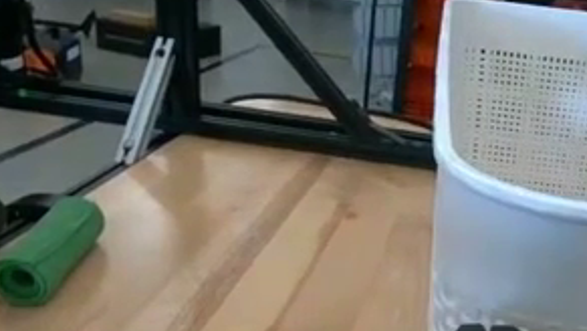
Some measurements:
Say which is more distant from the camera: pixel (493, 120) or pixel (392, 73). pixel (392, 73)
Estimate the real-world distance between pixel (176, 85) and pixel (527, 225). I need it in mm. roughly 686mm
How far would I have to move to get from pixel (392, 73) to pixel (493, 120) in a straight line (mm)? roughly 2157mm
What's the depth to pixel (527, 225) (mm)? roughly 106mm
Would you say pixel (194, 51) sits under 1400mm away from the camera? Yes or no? yes
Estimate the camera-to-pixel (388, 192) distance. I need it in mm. roughly 635mm
